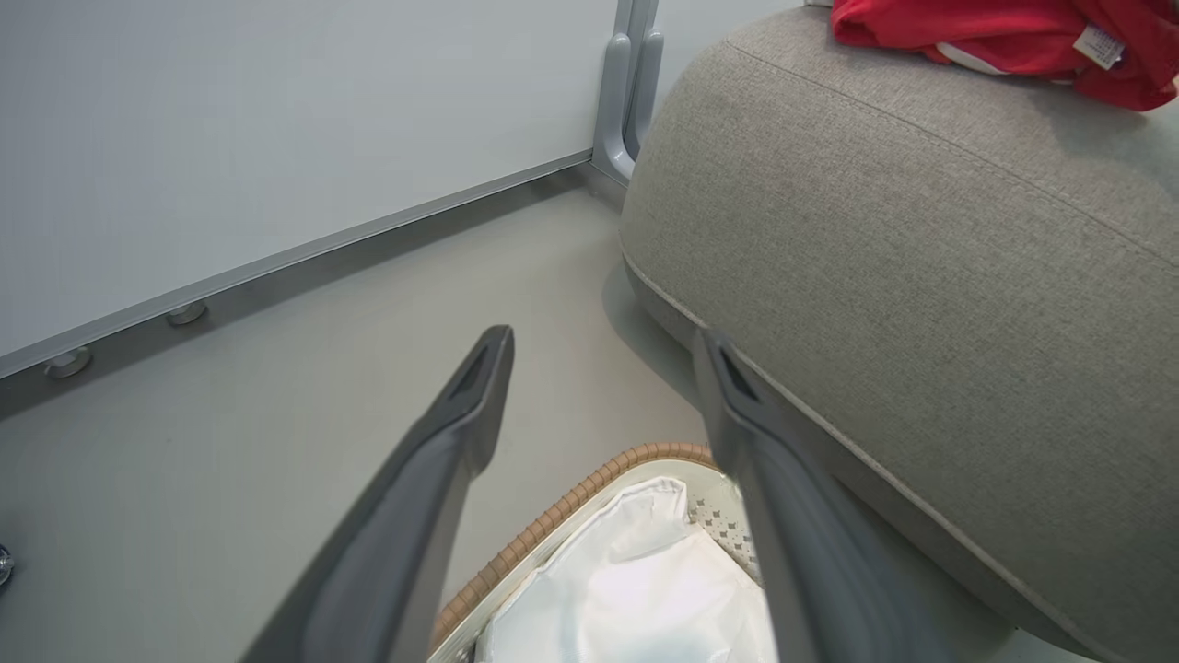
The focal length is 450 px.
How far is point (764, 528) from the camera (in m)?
0.071
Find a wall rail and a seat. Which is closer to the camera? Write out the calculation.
Wall rail: at (276, 262), depth ≈ 45.0 cm
Seat: at (921, 277), depth ≈ 26.6 cm
Compare the depths: 26.6 < 45.0
Closer: seat
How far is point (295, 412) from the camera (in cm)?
41.7
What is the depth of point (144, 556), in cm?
32.0
